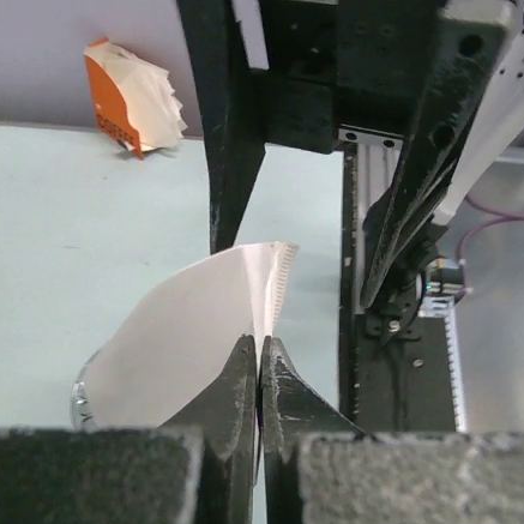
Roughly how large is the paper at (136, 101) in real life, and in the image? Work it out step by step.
Physical size: about 15.9 cm
Edges: (125, 49), (147, 150)
Apparent size = sqrt((147 - 125)^2 + (150 - 49)^2) = 103 px
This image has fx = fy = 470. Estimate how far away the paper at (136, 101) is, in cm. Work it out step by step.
Depth = focal length * physical size / apparent size = 470 * 15.9 / 103 = 72.6 cm
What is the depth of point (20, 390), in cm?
56.1
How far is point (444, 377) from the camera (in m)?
0.57
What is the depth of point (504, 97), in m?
0.44
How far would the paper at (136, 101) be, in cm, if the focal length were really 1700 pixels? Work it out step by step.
Depth = focal length * physical size / apparent size = 1700 * 15.9 / 103 = 262.4 cm
